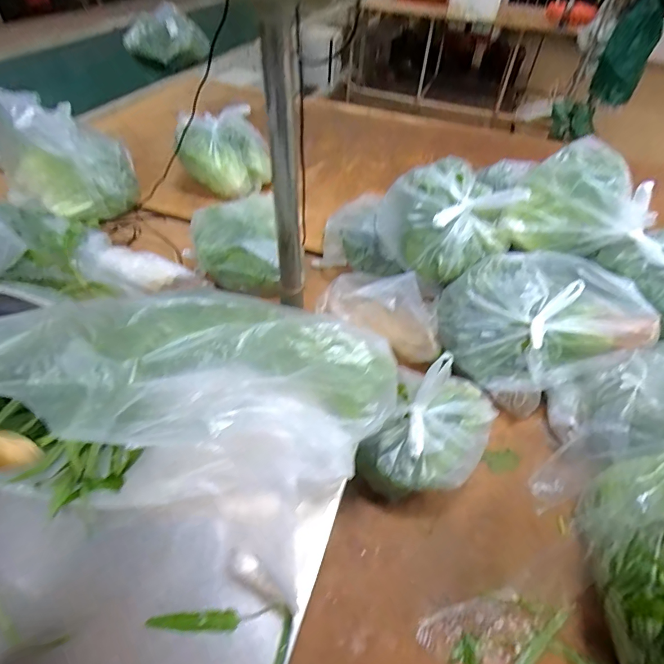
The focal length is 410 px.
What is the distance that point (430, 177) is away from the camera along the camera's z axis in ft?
2.409

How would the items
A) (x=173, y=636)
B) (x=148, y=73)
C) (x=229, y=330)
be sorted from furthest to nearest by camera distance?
(x=148, y=73) → (x=229, y=330) → (x=173, y=636)

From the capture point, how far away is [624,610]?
42.7 cm

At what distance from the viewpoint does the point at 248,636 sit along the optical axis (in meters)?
0.364

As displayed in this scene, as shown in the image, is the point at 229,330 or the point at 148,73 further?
the point at 148,73

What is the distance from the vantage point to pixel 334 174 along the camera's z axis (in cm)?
118.3

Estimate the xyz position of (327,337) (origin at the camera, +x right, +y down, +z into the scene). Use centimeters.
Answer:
(-0.6, 0.7, 51.0)

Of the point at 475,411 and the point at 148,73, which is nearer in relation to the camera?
the point at 475,411

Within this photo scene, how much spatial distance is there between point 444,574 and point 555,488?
199 mm

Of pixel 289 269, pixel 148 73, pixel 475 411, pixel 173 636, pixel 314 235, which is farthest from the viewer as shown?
pixel 148 73

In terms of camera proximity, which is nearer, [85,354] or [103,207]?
[85,354]

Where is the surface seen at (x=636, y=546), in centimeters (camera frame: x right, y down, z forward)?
(33.5, 23.5, 44.8)

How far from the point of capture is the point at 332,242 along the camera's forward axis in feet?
2.859

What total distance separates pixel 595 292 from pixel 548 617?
44.5 centimetres

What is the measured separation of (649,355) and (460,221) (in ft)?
1.134

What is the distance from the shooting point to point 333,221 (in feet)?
2.937

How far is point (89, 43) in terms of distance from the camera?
2.084m

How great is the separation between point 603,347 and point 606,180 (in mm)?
298

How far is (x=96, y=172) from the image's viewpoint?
0.966 meters

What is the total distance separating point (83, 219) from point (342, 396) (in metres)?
0.813

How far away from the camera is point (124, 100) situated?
140.3 cm

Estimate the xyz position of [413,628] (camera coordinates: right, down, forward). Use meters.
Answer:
(0.096, 0.350, 0.481)

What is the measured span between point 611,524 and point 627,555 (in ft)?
0.143
